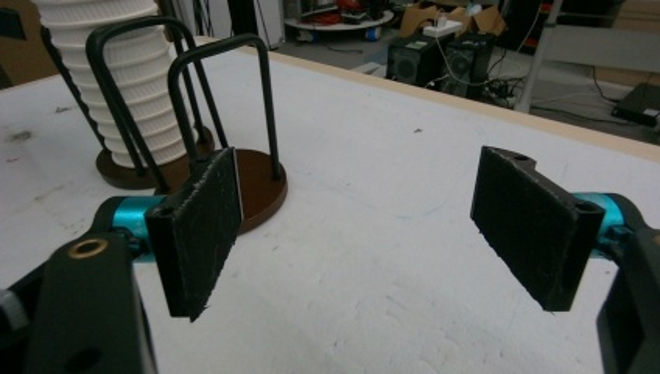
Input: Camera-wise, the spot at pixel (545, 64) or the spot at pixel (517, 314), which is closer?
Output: the spot at pixel (517, 314)
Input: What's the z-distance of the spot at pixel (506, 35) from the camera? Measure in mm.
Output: 2473 millimetres
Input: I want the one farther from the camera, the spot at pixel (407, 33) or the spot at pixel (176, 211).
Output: the spot at pixel (407, 33)
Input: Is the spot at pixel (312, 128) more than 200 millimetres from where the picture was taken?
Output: yes
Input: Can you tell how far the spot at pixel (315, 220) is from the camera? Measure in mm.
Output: 257 millimetres
